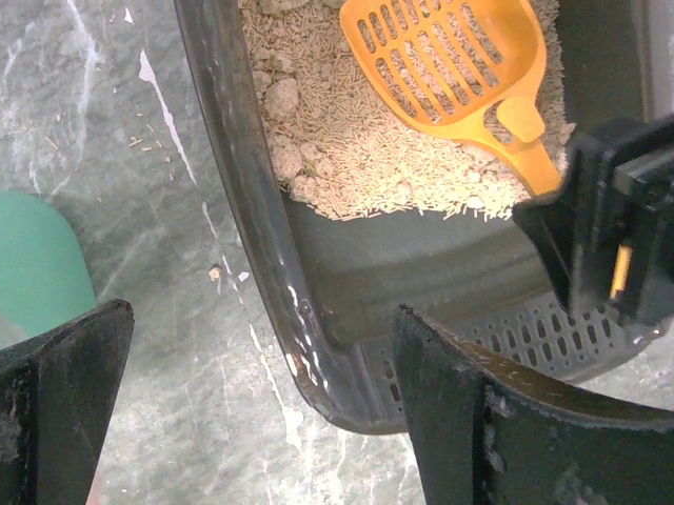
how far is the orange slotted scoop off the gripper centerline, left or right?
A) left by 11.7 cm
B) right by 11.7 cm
B)

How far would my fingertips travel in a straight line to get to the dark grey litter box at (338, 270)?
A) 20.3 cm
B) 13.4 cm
A)

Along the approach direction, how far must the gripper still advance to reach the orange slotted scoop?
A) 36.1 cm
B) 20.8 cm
B)

